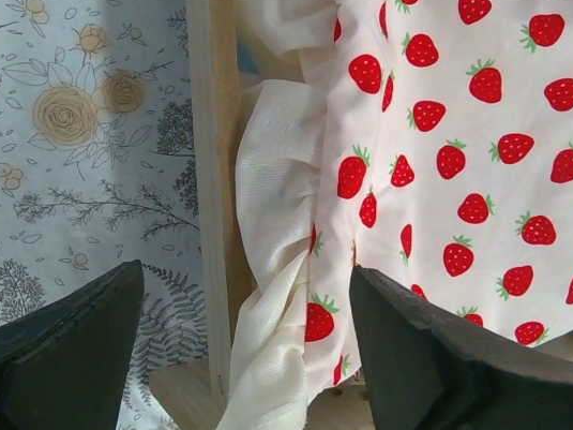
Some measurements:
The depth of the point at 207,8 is 8.4 inches.
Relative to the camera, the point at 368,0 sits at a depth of 7.6 inches.
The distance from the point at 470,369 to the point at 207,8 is 7.7 inches.
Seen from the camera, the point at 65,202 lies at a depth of 11.2 inches.
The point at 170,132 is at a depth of 12.7 inches.
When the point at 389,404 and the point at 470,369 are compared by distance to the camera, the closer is the point at 470,369.
